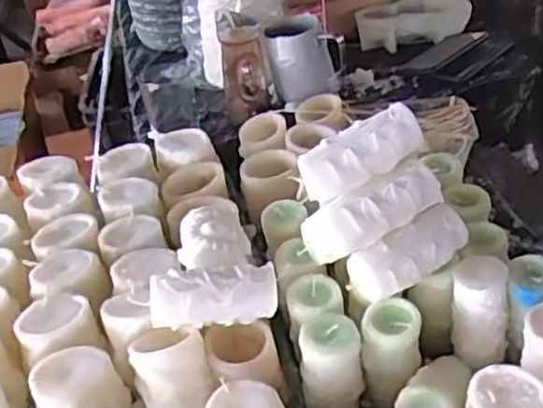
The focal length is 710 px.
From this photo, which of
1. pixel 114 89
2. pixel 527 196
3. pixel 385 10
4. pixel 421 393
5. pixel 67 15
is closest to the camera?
pixel 421 393

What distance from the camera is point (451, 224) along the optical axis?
0.64m

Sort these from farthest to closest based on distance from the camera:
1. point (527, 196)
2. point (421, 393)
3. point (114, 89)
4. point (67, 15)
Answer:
point (67, 15) → point (527, 196) → point (114, 89) → point (421, 393)

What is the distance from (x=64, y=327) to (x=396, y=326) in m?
0.30

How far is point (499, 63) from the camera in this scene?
105.9cm

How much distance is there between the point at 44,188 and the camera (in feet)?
2.75

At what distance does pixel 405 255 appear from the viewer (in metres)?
0.63

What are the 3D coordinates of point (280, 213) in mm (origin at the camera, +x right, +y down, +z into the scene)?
(10, 10, 746)

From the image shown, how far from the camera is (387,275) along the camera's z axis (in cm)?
62.0

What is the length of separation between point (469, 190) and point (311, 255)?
19.0 cm

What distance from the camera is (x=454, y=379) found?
60.9 centimetres

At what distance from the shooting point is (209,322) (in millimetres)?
637

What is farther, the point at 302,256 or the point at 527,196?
the point at 527,196

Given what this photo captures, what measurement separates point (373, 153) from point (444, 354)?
213 mm

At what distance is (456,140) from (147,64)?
57.2 cm

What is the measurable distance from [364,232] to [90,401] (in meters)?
0.27

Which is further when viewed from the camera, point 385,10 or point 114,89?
point 114,89

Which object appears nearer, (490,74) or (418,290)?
(418,290)

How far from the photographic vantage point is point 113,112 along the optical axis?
5.083ft

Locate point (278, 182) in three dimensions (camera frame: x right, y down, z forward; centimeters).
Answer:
(0.9, -2.6, 84.3)

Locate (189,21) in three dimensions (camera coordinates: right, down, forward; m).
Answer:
(-0.120, -0.266, 1.050)

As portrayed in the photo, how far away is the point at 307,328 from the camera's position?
2.029 feet

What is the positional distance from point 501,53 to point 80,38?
61.39 inches
